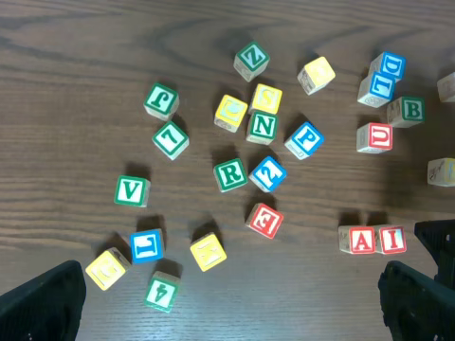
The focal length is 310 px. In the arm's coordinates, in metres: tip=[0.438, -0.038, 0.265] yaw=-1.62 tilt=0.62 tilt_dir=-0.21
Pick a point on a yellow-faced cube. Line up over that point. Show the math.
Yellow-faced cube: at (230, 113)
Going straight down, the gripper lands at: (202, 236)
Error right in the picture ≈ 0.029 m
Error up in the picture ≈ 0.139 m
Picture right, in the arm's axes = (cos(yaw), sin(yaw)) = (cos(-1.62), sin(-1.62)) = (-0.049, -0.999)
Picture up, in the arm's axes = (-sin(yaw), cos(yaw)) = (0.999, -0.049)
Move = error right · picture right + error up · picture up = 0.029 · (-0.049, -0.999) + 0.139 · (0.999, -0.049) = (0.137, -0.036) m
Target = tip + move = (0.438, -0.038) + (0.137, -0.036) = (0.575, -0.074) m
Distance to move = √(0.137² + (-0.036)²) = 0.142 m
Lined up before moving (within 0.02 m)? 0.142 ≥ 0.02, so no
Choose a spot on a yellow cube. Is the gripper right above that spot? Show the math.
Yellow cube: at (207, 250)
Going straight down, the gripper lands at: (202, 236)
Error right in the picture ≈ 0.006 m
Error up in the picture ≈ -0.015 m
Picture right, in the arm's axes = (cos(yaw), sin(yaw)) = (cos(-1.62), sin(-1.62)) = (-0.049, -0.999)
Picture up, in the arm's axes = (-sin(yaw), cos(yaw)) = (0.999, -0.049)
Move = error right · picture right + error up · picture up = 0.006 · (-0.049, -0.999) + (-0.015) · (0.999, -0.049) = (-0.015, -0.005) m
Target = tip + move = (0.438, -0.038) + (-0.015, -0.005) = (0.423, -0.043) m
Distance to move = √((-0.015)² + (-0.005)²) = 0.016 m
Lined up (within 0.02 m)? 0.016 < 0.02, so yes
